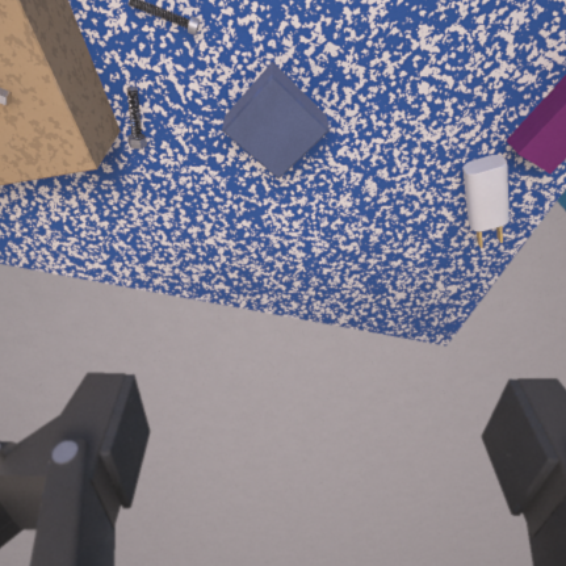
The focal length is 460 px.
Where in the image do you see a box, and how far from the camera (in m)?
(1,38), 0.189 m

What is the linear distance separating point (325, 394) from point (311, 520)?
120.9 centimetres

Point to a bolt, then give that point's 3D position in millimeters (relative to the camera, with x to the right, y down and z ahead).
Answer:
(166,15), at (-57, -131, 223)

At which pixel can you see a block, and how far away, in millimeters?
(275, 121), 241 millimeters

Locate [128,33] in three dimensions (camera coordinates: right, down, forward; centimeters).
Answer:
(-7.9, -12.8, 23.3)

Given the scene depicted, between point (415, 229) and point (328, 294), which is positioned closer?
point (415, 229)

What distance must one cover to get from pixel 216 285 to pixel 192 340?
1.329m

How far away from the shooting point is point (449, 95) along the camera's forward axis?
0.846 feet

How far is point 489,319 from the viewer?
5.189 ft

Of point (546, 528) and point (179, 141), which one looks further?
point (179, 141)

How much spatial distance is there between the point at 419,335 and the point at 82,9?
1.053 ft

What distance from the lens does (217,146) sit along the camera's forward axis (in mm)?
274

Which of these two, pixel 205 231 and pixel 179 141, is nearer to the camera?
pixel 179 141

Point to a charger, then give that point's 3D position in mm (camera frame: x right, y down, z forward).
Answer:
[487, 195], at (123, -53, 281)

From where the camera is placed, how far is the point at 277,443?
6.851ft

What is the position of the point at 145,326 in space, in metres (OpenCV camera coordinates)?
(-0.479, 0.151, 1.579)

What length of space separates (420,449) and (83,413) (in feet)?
7.450

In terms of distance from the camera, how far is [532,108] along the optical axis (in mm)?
264

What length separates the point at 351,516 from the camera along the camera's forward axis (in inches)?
102.71

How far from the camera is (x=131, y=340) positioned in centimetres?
162.7

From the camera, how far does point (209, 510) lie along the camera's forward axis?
2.544m
